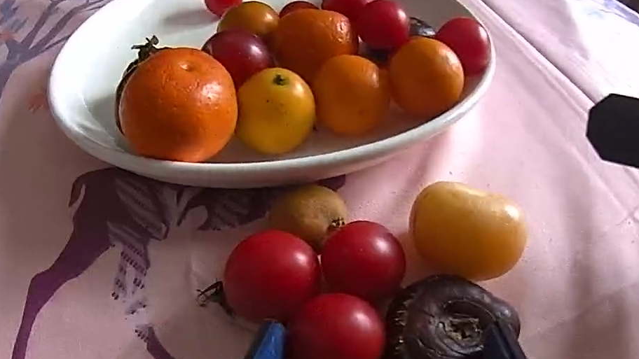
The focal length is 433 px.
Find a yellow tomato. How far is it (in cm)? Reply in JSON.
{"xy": [468, 230], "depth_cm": 14.1}
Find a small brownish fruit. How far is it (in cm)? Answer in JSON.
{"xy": [308, 215], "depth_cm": 14.9}
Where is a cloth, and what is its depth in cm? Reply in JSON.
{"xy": [566, 57], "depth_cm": 30.2}
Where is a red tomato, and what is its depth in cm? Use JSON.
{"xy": [336, 340], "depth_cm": 11.9}
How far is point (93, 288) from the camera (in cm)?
14.1
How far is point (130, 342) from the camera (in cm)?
13.1
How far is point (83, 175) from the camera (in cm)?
17.5
